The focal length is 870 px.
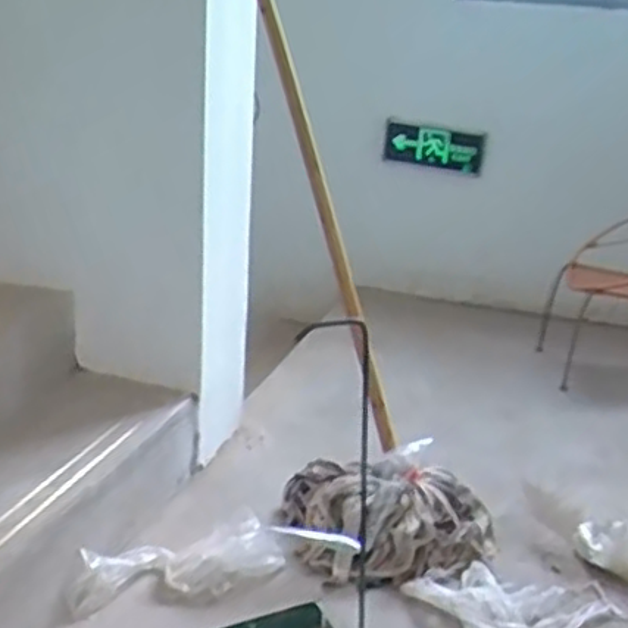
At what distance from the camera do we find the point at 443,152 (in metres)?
2.863

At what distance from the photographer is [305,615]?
4.345 feet

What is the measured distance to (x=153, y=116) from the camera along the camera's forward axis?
5.290 feet

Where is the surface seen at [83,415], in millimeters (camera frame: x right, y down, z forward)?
(-482, 212, 1834)

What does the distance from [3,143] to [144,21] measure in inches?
15.25

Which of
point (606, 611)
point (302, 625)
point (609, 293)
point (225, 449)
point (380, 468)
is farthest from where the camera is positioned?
point (609, 293)

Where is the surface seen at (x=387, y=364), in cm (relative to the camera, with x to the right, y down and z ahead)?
(19.5, 13.2, 229.4)

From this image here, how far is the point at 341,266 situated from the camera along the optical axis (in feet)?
5.228

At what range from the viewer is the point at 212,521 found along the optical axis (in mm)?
1681

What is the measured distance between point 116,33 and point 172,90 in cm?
14.9

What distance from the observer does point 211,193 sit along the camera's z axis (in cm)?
167.9

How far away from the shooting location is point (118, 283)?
173.7 centimetres

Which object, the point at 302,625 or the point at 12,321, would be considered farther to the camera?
the point at 12,321

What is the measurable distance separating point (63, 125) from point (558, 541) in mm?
1235

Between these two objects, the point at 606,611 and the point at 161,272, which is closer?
the point at 606,611

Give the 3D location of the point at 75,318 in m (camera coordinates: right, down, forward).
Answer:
(-0.483, 0.009, 1.775)

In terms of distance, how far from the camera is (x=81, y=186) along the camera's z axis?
170.4cm

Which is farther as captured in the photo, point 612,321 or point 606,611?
point 612,321

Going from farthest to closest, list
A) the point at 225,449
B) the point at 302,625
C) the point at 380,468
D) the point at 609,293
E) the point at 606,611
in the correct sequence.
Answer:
the point at 609,293 > the point at 225,449 > the point at 380,468 > the point at 606,611 > the point at 302,625

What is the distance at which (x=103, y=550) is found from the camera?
1.422 m

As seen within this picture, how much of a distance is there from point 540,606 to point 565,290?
4.135ft

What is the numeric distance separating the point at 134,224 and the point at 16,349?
363mm

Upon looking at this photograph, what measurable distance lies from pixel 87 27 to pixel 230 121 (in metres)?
0.311
